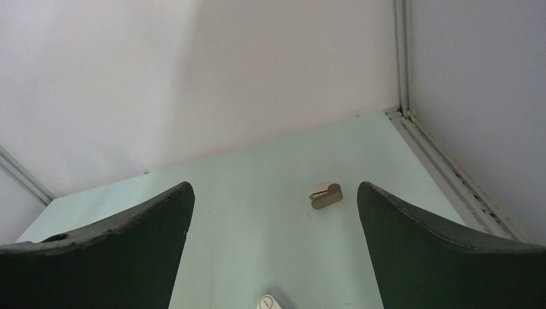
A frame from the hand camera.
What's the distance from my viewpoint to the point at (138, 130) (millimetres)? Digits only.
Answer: 802
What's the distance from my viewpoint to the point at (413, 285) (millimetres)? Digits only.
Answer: 88
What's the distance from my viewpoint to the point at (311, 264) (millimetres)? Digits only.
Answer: 456
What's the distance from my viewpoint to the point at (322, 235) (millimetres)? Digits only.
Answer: 496
